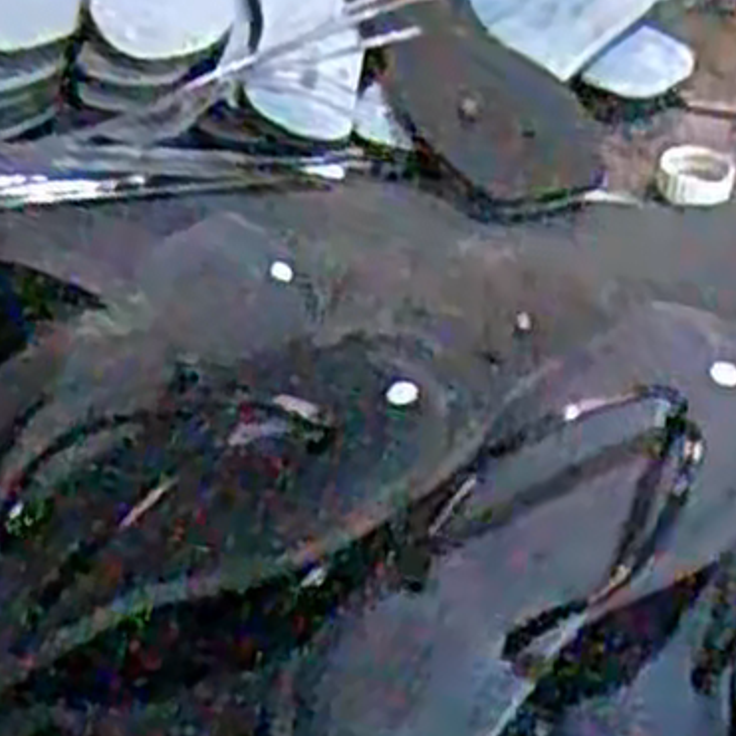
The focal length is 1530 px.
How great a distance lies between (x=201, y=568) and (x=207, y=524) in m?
0.017

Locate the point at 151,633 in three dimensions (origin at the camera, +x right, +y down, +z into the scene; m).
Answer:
(-0.083, 0.101, 0.598)

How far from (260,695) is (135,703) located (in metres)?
0.048

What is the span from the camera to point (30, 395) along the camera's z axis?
2.107 ft

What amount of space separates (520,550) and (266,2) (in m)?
0.482

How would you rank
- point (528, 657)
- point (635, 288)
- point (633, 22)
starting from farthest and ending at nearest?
point (633, 22), point (635, 288), point (528, 657)

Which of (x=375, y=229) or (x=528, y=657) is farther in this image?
(x=375, y=229)

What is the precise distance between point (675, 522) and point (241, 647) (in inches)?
6.73

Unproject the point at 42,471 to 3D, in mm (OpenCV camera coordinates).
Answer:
(-132, 42, 623)

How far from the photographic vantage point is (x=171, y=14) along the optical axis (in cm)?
100.6

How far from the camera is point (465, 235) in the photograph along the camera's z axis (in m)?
0.915

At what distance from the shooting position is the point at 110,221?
90.2 cm

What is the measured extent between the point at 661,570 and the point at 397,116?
15.89 inches

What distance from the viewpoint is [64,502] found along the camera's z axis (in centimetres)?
61.9

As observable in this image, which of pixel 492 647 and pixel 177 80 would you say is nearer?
pixel 492 647

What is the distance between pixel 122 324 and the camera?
0.653 m

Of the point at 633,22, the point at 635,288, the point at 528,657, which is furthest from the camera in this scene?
the point at 633,22

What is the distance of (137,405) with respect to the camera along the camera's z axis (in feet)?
2.078

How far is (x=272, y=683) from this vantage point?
0.582 meters

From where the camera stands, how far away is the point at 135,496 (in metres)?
0.619

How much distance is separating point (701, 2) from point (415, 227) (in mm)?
293

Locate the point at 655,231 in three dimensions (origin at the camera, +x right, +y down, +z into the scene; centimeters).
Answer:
(16.4, -7.9, 90.0)
